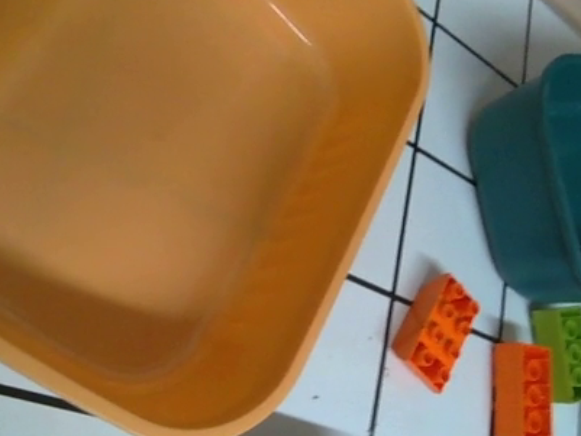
**i need the depth for pixel column 352, row 372
Measure in centimetres.**
approx. 31 centimetres

**Which of pixel column 161, row 152 and pixel column 444, row 84 is at the greater distance from the camera?**
pixel column 444, row 84

**Is it the case that pixel column 475, row 118 is closer to the camera than pixel column 21, row 9? Reply YES or NO.**
NO

**How far from pixel column 475, row 118 is pixel column 352, row 372? Measure in centimetres.**
approx. 21 centimetres

**Pixel column 541, row 106 and pixel column 99, row 425: which of them is farther from the lens?**
pixel column 541, row 106

**Report the point-to-point distance between pixel column 21, row 9 and pixel column 161, row 152. Measure in centimetres.**
approx. 8 centimetres

